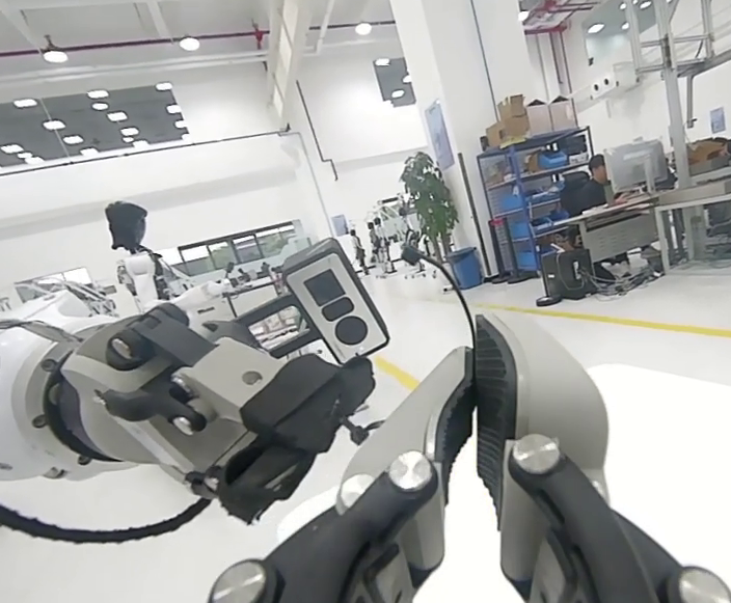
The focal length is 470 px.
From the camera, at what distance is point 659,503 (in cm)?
37.7

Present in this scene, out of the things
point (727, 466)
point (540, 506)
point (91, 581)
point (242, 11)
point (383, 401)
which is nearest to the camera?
point (540, 506)

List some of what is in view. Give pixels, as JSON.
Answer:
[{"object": "zip tie", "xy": [468, 307]}]

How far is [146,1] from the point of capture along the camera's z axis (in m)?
6.40

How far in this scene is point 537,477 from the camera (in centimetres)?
7.4

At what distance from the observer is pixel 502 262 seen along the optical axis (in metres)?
4.61

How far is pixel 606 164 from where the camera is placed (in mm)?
3899

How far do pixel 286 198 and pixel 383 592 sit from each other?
300.25 inches

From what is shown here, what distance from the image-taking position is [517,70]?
417.1cm

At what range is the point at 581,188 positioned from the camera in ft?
13.26

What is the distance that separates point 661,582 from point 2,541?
11.442 ft

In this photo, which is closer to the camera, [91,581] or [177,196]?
[91,581]

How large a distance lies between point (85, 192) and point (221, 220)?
5.216 ft

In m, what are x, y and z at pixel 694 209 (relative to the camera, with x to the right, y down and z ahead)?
(2.861, -0.818, 3.573)

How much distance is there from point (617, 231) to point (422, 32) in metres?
2.45

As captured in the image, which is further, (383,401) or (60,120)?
(60,120)

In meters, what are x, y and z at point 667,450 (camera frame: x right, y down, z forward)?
(0.337, 0.168, 0.444)

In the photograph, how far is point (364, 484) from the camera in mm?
87
